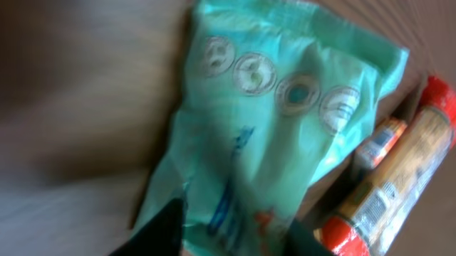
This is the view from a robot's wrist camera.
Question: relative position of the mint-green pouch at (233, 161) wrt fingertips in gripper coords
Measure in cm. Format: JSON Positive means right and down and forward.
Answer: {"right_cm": 0.3, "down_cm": -2.2, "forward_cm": 0.4}

